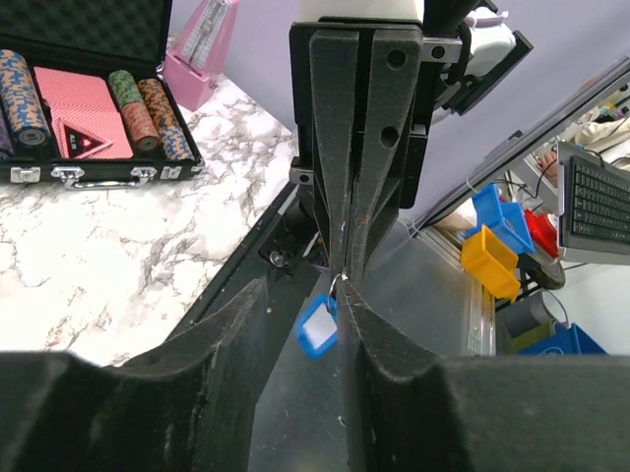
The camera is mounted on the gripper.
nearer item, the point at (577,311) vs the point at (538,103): The point at (538,103).
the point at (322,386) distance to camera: 575 millimetres.
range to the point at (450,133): 811 millimetres.
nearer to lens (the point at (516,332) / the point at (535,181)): The point at (535,181).
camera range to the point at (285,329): 590 millimetres.
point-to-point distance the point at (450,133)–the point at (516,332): 2342 millimetres.
